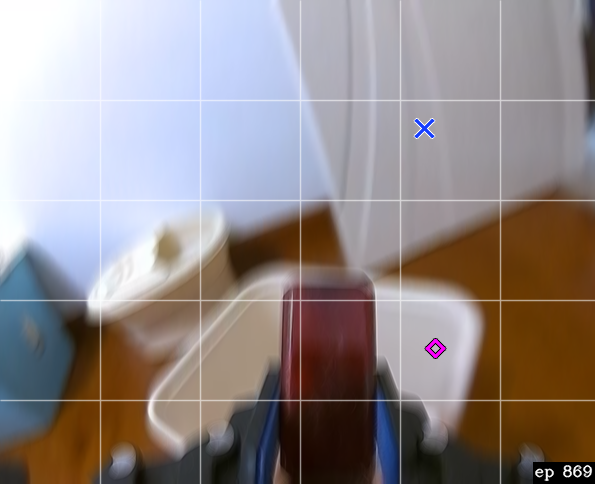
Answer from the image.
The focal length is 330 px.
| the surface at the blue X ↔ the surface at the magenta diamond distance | 51.9 centimeters |
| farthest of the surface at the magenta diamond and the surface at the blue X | the surface at the blue X |
